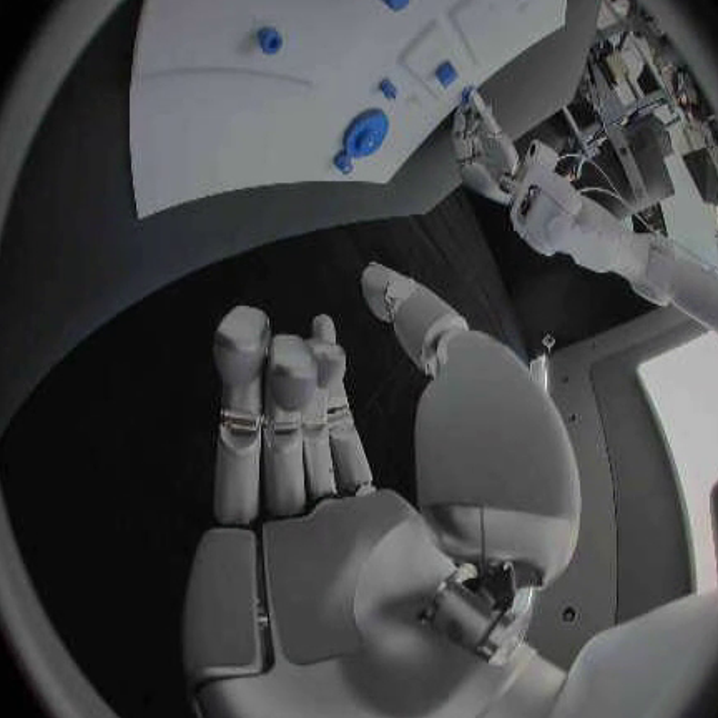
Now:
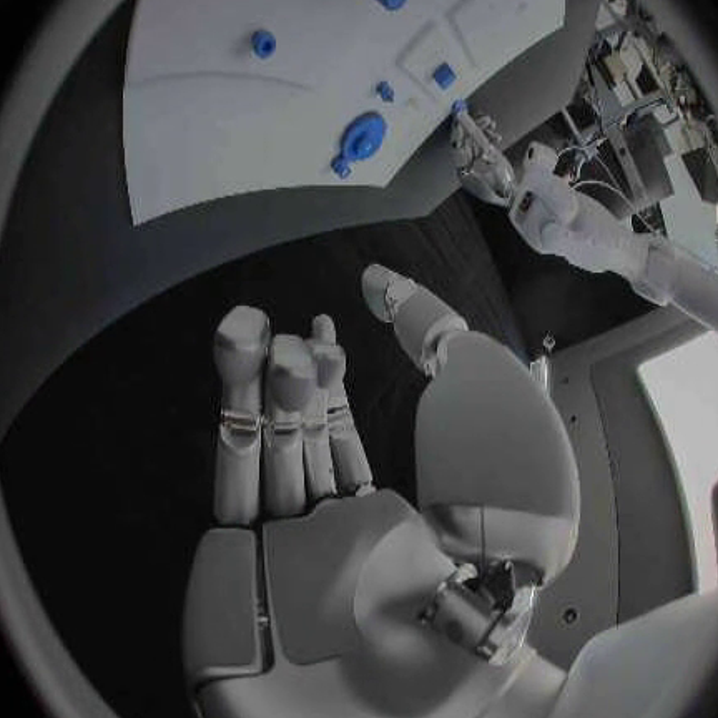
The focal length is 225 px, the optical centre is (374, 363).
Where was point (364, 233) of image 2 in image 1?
[365, 232]
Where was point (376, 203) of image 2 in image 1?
[377, 200]
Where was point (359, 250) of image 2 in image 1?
[360, 248]
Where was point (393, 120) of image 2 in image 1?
[394, 117]
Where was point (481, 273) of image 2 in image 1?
[481, 272]
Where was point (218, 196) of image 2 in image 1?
[220, 192]
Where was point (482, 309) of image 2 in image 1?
[483, 309]
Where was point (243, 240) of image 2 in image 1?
[244, 236]
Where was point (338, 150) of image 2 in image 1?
[340, 146]
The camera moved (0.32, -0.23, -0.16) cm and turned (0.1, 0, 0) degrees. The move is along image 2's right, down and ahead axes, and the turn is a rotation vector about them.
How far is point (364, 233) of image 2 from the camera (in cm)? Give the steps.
Same point in image 1: (365, 232)
Lens distortion: too large to triangulate
Depth ≈ 104.8 cm
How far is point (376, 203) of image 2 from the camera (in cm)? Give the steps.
Same point in image 1: (377, 200)
Lens distortion: too large to triangulate
Depth ≈ 43.1 cm
